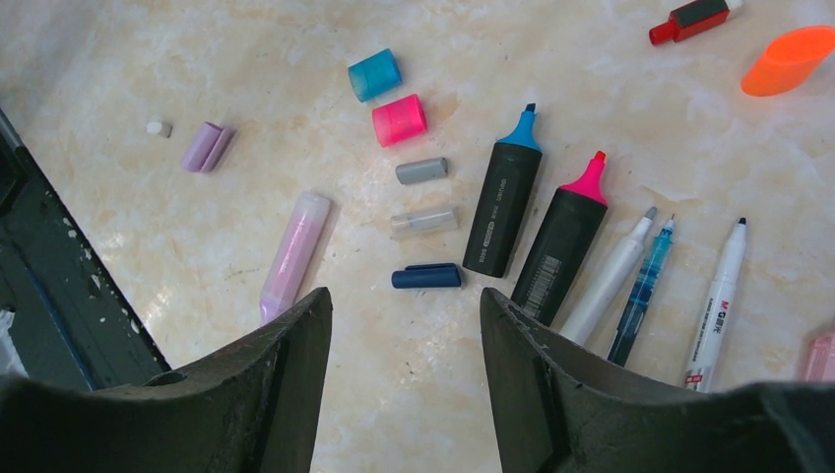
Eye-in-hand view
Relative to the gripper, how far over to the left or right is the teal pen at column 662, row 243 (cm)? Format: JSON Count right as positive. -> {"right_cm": 12.5}
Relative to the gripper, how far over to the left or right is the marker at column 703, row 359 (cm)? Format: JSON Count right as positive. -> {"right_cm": 13.6}
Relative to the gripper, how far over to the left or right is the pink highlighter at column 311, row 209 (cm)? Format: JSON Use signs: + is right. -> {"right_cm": -6.6}
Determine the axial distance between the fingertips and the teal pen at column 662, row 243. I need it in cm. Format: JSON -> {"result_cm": 5.3}
